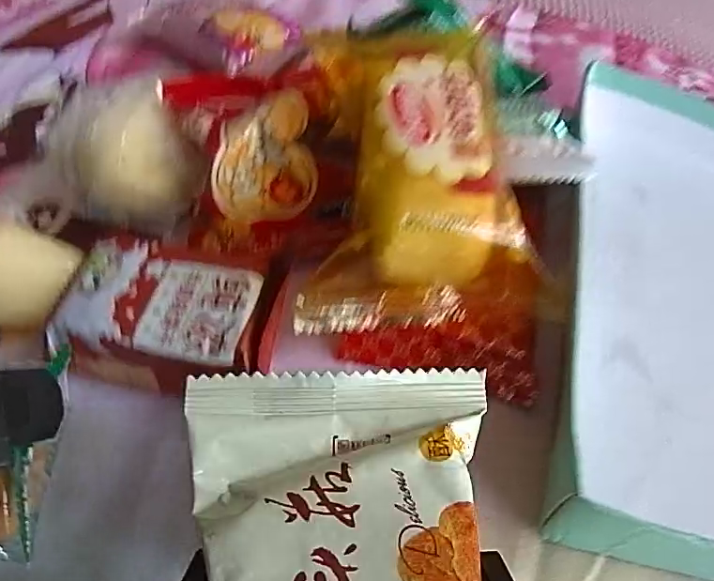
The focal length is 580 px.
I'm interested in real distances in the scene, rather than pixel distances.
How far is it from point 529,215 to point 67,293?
0.165 m

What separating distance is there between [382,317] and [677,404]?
0.338 ft

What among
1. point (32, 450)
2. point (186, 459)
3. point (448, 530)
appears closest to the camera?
point (448, 530)

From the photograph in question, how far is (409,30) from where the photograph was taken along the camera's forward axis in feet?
0.707

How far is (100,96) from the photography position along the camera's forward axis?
19.7cm

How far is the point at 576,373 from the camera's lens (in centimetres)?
13.9

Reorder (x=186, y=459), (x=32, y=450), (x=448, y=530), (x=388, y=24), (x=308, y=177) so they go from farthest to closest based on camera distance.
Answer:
(x=388, y=24) > (x=308, y=177) > (x=186, y=459) > (x=32, y=450) > (x=448, y=530)

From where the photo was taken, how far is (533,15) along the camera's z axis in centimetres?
37.7

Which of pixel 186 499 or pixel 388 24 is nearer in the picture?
pixel 186 499

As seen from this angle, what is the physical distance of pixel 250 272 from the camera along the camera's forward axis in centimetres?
17.2

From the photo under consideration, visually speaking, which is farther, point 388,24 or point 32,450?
point 388,24

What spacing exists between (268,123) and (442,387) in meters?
0.103

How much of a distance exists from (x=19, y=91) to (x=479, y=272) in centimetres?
29.1

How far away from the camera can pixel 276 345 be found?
0.157 m

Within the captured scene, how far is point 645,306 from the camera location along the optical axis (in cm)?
19.4

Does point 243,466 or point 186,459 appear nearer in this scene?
point 243,466

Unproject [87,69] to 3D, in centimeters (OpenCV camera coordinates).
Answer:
(-15.4, -13.8, 30.0)

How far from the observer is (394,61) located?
0.159 metres

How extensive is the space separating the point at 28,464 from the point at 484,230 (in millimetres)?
135

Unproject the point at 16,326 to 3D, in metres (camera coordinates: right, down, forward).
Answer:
(-0.118, 0.007, 0.176)

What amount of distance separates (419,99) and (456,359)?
0.245 ft

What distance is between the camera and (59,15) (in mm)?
367

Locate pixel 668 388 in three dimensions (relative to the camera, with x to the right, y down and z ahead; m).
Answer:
(0.104, 0.028, 0.172)
